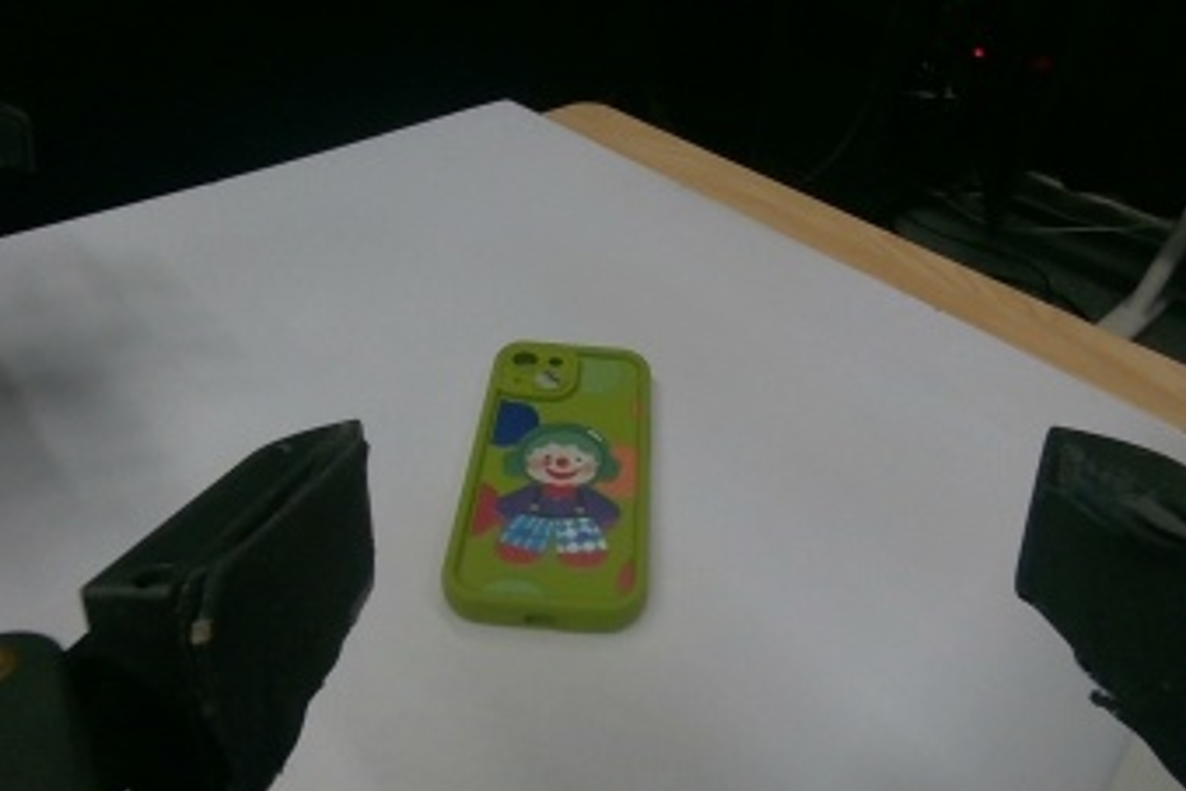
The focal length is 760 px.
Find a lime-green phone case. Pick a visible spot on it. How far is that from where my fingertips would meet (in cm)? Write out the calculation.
Where the fingertips would meet: at (678, 462), depth ≈ 11.2 cm
Lime-green phone case: at (544, 561), depth ≈ 28.2 cm
Forward = object depth − fingertip depth = 28.2 − 11.2 = 17.0 cm
Right of the fingertips ≈ -3.6 cm
Down from the fingertips ≈ 4.7 cm
Straight-line distance = √(forward² + right² + down²) = √(17.0² + (-3.6)² + 4.7²) = 18.0 cm
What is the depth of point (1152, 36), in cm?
172.7
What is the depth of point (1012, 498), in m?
0.331
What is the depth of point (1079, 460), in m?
0.080
